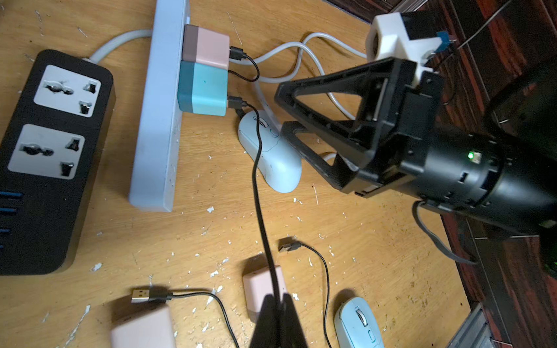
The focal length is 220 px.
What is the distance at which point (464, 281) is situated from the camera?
1.798 feet

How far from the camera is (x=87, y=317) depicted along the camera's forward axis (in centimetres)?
16.5

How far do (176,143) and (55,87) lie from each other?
0.095m

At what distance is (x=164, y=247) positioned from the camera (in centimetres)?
20.6

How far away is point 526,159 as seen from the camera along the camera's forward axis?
0.152 metres

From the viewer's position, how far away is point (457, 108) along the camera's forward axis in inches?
20.94

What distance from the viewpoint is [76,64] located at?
17.8 cm

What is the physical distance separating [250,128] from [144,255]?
0.535ft

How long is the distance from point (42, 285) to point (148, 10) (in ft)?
0.907

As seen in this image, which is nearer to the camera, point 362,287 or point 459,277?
point 362,287

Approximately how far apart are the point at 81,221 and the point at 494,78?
0.718m

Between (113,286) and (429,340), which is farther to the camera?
(429,340)

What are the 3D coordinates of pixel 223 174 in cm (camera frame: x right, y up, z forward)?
(-6.4, -0.1, 25.8)

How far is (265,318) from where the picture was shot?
0.079m

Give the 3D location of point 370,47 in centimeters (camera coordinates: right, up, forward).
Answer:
(7.9, 10.3, 19.6)

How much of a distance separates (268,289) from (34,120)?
23.1cm

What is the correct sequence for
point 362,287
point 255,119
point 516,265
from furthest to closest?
1. point 516,265
2. point 362,287
3. point 255,119

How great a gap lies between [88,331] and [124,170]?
0.123 m

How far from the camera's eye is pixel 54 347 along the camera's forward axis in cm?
15.1

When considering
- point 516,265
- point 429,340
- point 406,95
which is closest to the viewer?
point 406,95

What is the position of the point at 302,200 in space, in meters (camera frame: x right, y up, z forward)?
(0.035, -0.036, 0.315)

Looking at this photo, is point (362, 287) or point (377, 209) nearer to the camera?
point (362, 287)

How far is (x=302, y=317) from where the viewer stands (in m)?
0.267
